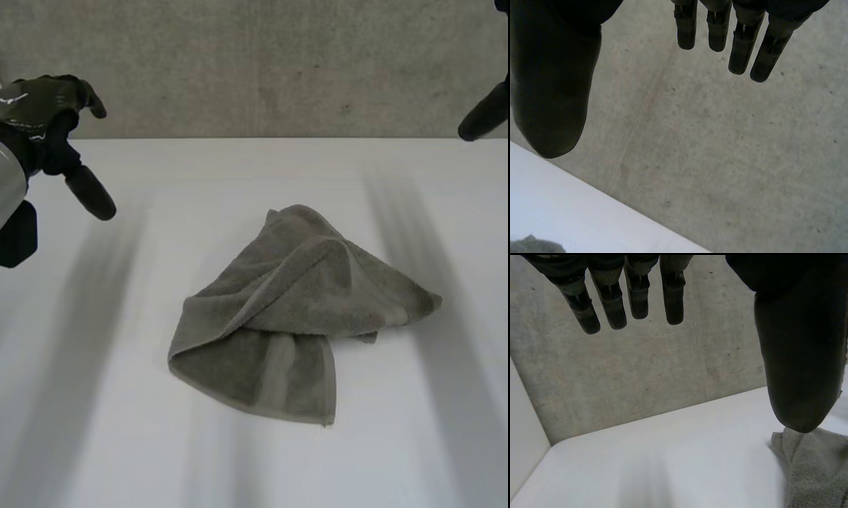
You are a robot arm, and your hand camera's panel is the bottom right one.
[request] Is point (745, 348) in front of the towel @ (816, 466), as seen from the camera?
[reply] no
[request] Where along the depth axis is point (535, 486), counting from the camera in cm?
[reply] approx. 49 cm
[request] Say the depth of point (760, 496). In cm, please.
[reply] approx. 34 cm
